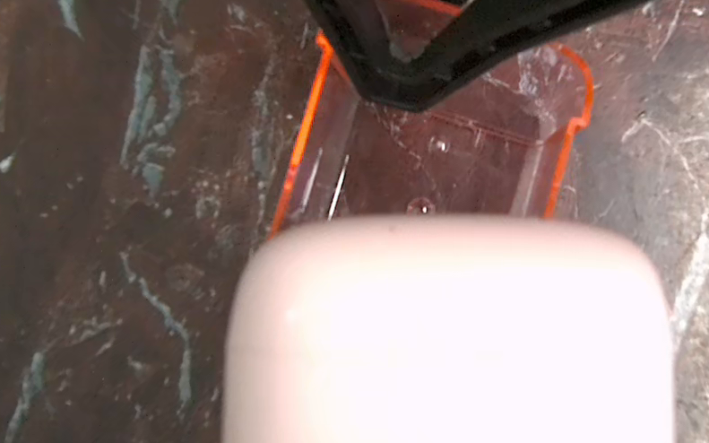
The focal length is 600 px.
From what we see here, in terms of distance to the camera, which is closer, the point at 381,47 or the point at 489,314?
the point at 489,314

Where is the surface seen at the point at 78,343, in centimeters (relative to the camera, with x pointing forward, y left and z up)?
(15.8, 6.3, -2.6)

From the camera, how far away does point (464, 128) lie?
14.7 cm

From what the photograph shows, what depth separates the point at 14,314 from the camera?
0.161 m

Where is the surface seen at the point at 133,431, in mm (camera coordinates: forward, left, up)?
(155, 49, -44)

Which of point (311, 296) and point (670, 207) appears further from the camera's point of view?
point (670, 207)

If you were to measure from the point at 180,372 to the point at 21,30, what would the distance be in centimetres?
9.2

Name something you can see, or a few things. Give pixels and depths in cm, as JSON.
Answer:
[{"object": "pink pencil sharpener", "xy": [443, 441], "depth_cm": 6.8}]

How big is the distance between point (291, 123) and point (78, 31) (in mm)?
60

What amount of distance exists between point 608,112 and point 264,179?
8.7cm

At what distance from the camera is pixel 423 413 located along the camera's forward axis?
6.8cm

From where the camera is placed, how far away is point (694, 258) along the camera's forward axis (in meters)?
0.137

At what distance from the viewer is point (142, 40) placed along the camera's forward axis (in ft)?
0.528

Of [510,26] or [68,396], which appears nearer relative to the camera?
[510,26]

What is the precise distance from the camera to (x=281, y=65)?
15.5cm

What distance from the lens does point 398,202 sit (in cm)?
14.9

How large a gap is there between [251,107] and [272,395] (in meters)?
0.097

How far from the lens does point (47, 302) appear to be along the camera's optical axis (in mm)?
160
